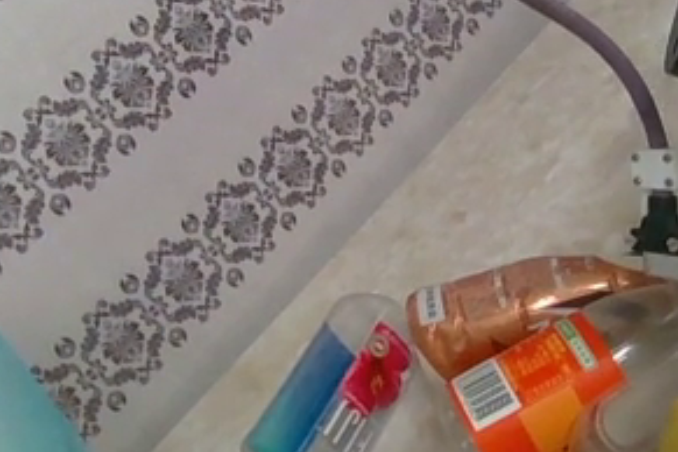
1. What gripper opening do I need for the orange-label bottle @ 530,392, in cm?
5 centimeters
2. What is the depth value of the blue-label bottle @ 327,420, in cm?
50 centimeters
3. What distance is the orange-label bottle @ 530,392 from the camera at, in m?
0.42 meters
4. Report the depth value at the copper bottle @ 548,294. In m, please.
0.47 meters
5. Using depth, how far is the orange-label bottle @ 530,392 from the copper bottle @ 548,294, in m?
0.06 meters
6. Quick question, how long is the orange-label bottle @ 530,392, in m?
0.08 meters
